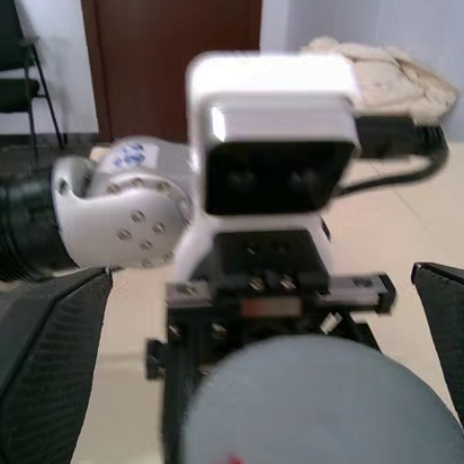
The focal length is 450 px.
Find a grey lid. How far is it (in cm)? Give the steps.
Position in the image: (330, 425)
Edge pixels: (185, 425), (458, 425)
Apparent span = 458 - 185 = 273 px
True span ≈ 4.6 cm
Depth = focal length × true span / apparent span = 450 × 4.6 / 273 = 7.6 cm
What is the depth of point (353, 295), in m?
0.145
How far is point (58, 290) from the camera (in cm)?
7.9
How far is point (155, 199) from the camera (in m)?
0.208
